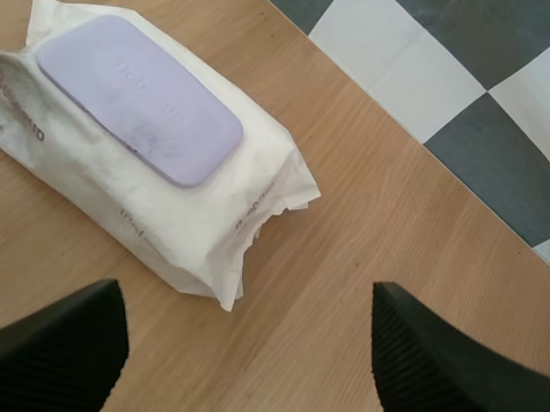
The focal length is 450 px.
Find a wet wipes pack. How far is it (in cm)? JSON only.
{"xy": [104, 107], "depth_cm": 23.8}
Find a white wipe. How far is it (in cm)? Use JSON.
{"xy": [192, 234], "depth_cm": 24.7}
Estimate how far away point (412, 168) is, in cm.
43.4
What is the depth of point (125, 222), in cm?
25.2
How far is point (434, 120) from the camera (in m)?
0.435
